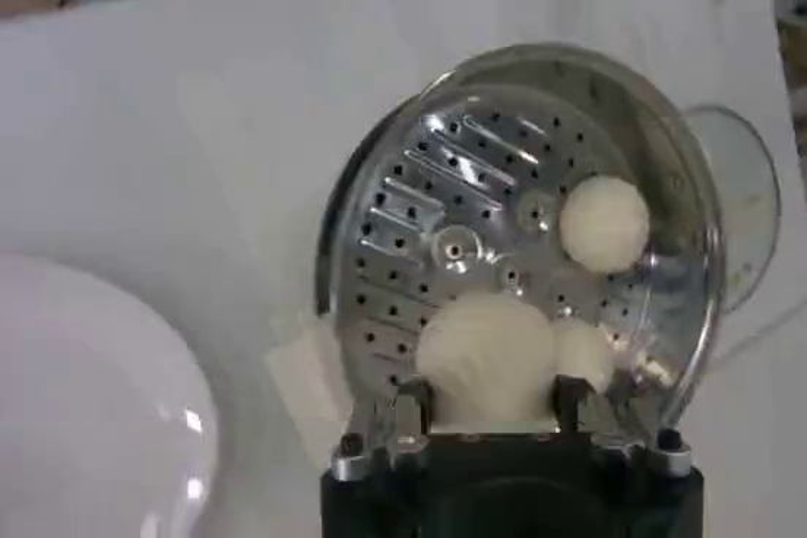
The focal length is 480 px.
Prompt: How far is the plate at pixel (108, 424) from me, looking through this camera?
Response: ~389 mm

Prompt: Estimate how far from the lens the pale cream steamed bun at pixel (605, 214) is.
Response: ~357 mm

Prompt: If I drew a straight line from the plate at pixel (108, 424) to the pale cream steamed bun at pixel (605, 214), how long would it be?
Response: ~435 mm

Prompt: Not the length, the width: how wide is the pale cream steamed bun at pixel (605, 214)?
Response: ~66 mm

